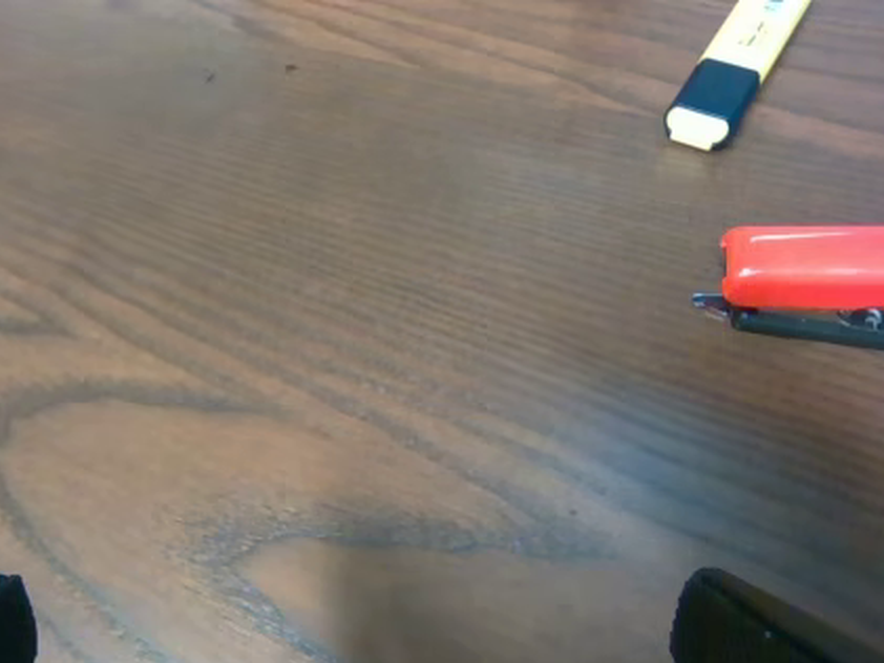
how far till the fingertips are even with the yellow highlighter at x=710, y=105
19.7 centimeters.
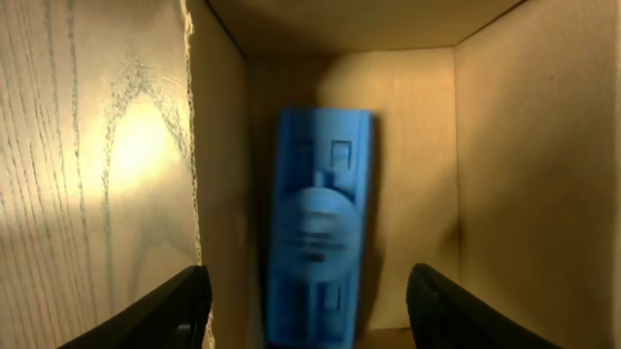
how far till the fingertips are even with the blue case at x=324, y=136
9.7 centimeters.
